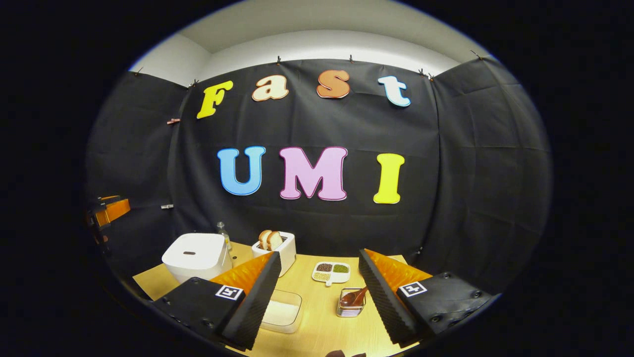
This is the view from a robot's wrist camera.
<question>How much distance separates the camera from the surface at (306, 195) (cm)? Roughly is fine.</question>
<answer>84 centimetres</answer>
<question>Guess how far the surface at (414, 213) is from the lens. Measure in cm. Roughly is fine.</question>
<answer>79 centimetres</answer>
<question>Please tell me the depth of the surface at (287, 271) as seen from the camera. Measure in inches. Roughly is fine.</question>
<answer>23 inches</answer>
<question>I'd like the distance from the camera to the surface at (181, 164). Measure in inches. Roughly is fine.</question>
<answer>30 inches</answer>
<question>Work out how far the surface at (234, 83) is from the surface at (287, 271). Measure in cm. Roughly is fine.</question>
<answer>134 centimetres</answer>
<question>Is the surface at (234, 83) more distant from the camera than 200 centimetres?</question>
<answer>No</answer>
